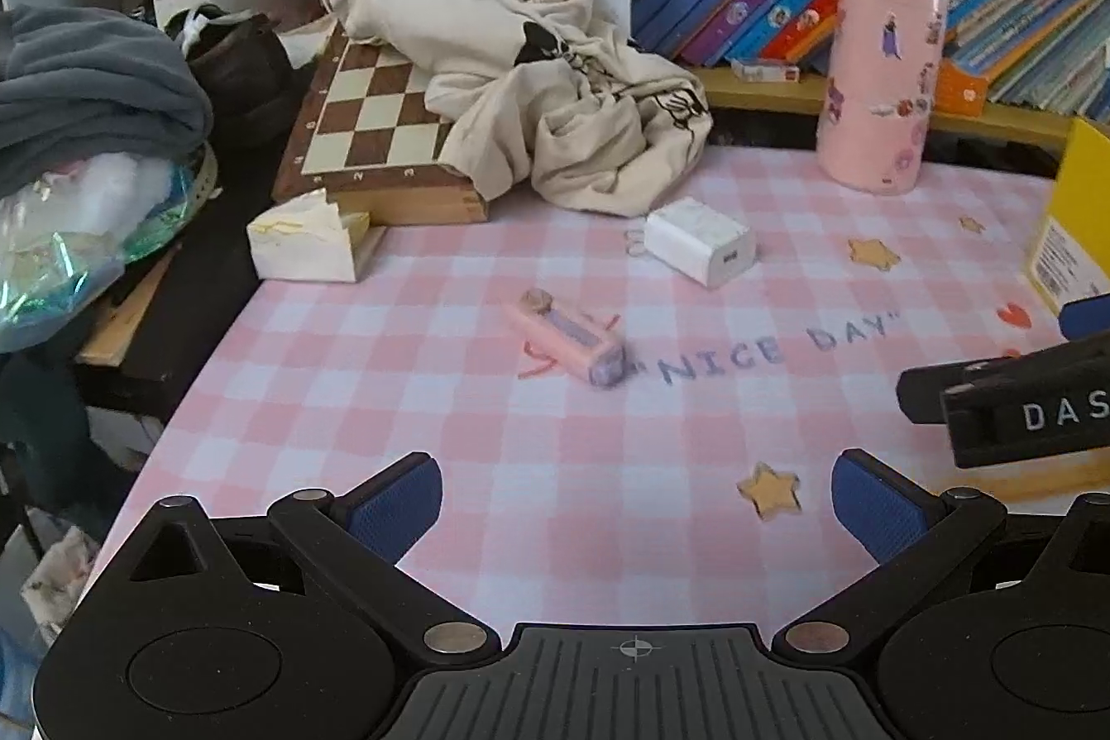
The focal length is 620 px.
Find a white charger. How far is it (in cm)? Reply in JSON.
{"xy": [701, 241], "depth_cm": 34.3}
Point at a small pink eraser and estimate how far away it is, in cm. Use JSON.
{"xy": [567, 333], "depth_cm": 30.0}
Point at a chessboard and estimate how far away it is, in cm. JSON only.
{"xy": [365, 125], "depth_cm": 38.3}
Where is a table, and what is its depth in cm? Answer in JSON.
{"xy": [489, 449], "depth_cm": 26.0}
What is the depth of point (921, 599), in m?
0.065
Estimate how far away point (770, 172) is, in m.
0.475
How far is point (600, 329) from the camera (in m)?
0.300
